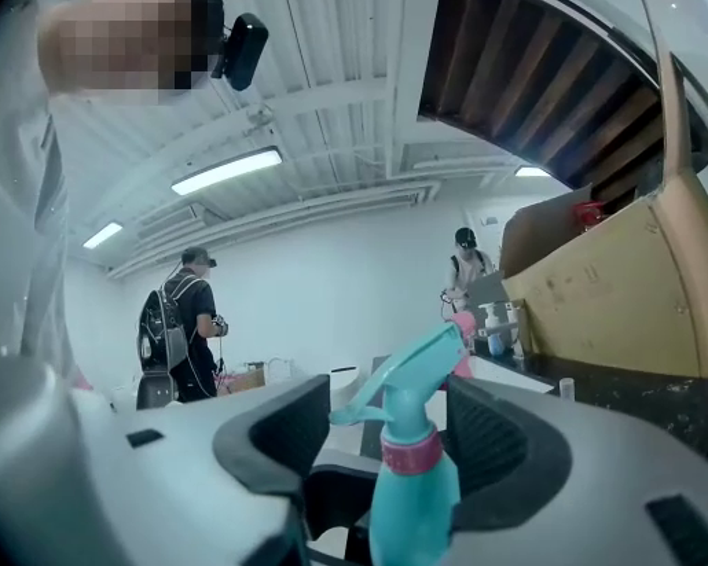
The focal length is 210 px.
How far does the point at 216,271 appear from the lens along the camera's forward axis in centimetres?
307.6

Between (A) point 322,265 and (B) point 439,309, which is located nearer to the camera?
(B) point 439,309

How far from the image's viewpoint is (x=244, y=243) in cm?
307.2

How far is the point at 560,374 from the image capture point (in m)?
0.29

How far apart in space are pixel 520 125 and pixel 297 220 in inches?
111.57

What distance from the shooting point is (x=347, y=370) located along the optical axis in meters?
2.35

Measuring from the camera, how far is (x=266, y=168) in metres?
2.20

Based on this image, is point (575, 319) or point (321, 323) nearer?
point (575, 319)

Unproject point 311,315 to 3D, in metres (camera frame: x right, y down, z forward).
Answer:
(-0.574, 0.431, 2.779)

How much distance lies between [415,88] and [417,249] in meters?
1.89

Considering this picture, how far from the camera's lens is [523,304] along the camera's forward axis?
46.8 cm

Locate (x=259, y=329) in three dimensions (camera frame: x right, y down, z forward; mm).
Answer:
(-1350, 648, 2850)

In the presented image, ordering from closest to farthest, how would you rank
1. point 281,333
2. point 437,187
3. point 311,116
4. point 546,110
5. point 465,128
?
point 546,110 → point 465,128 → point 311,116 → point 437,187 → point 281,333

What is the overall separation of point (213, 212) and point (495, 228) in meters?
4.19

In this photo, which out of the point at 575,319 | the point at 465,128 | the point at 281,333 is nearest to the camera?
the point at 575,319

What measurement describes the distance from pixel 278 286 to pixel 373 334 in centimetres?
146.8

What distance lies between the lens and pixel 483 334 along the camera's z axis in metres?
0.49

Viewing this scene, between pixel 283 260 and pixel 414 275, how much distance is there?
1.84m

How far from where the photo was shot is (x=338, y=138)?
1929 millimetres

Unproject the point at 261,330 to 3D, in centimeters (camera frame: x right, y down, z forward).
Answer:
(-130.5, 66.5, 284.2)

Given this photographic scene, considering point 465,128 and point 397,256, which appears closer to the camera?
point 465,128

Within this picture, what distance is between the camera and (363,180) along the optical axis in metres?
2.71

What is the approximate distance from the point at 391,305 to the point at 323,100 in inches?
90.78
